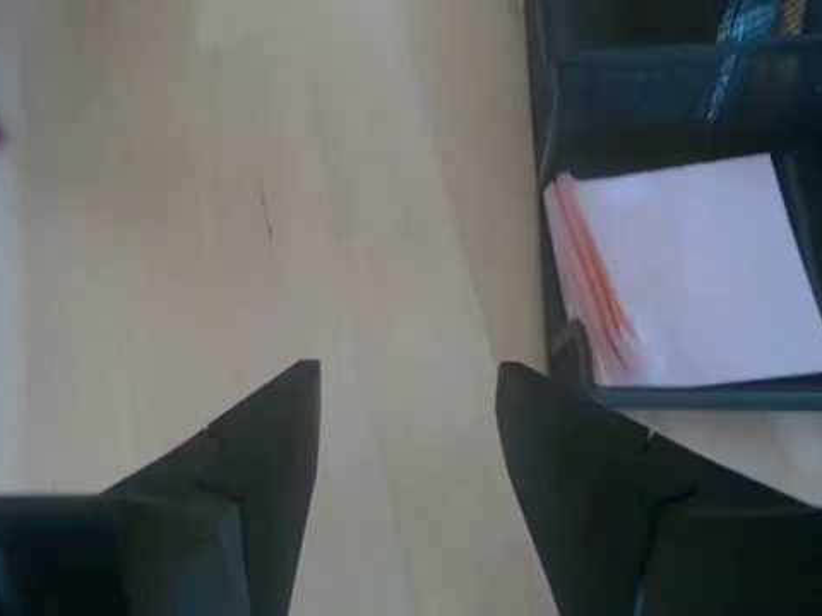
Q1. pointing at the tray seen at (809,226): required horizontal and vertical move
Measure in millimeters.
A1. Right 148 mm; up 15 mm.

Q2. How much farther forward along the approach axis is the tray seen at (809,226) than the fingertips in millimeters?
A2. About 95 mm.

